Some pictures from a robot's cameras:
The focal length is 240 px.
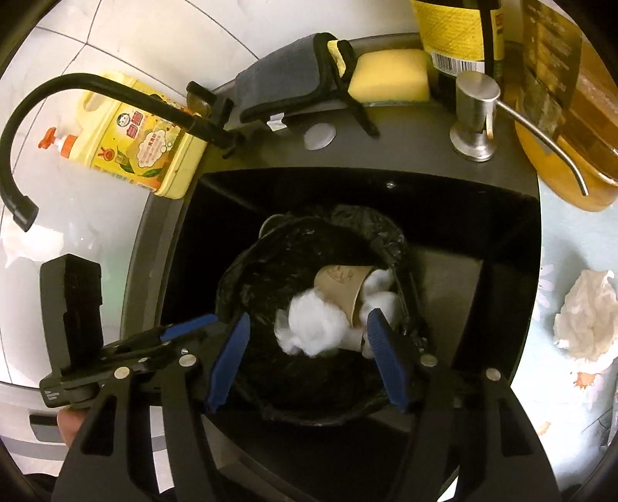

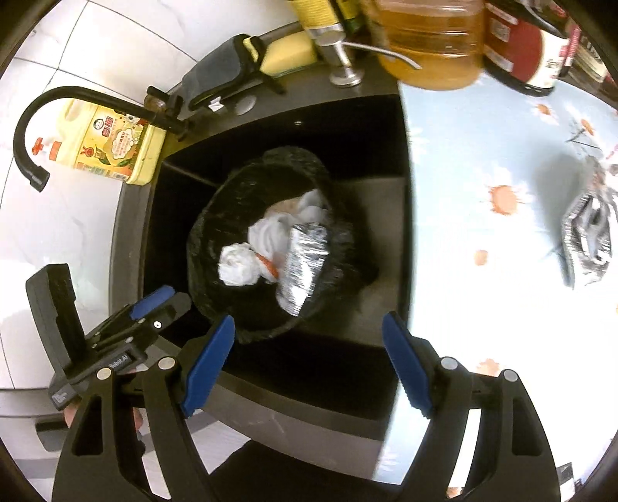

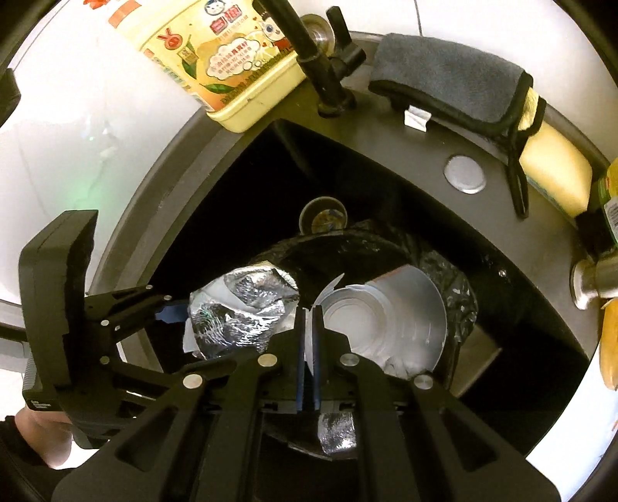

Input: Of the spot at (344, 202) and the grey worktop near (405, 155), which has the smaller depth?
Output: The grey worktop near (405, 155)
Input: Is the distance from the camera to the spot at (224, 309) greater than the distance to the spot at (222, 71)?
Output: No
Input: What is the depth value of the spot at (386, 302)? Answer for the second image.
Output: Approximately 343 mm
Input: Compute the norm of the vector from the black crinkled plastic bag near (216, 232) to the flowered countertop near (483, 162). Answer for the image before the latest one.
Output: Approximately 385 mm
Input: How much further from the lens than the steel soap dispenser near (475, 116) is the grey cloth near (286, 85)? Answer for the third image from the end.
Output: Approximately 97 mm
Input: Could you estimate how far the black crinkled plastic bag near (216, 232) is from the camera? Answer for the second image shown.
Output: Approximately 386 mm
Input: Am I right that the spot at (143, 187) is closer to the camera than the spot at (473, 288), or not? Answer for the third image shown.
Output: No
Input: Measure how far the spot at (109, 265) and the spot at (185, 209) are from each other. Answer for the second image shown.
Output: Approximately 198 mm
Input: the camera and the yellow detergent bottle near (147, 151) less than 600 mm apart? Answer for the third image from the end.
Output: Yes
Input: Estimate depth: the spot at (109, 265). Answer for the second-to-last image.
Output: Approximately 349 mm
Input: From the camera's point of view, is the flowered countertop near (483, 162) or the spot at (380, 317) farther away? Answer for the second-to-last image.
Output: The spot at (380, 317)
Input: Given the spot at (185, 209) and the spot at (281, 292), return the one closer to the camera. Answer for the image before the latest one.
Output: The spot at (281, 292)
